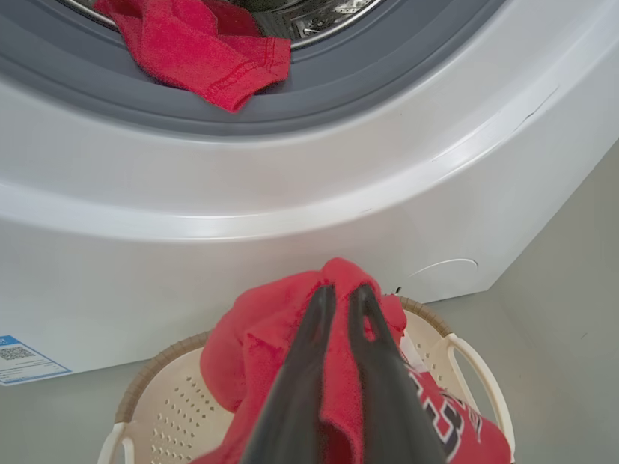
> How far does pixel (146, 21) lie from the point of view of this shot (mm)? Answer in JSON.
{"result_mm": 213}
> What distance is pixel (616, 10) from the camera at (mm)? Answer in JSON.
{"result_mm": 187}
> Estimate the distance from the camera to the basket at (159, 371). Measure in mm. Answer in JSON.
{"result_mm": 313}
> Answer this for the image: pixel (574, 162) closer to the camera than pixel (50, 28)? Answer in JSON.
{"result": false}
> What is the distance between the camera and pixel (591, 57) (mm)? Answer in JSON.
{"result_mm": 206}
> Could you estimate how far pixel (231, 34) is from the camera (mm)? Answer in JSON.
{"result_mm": 236}
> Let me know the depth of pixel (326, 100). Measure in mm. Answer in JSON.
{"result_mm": 218}
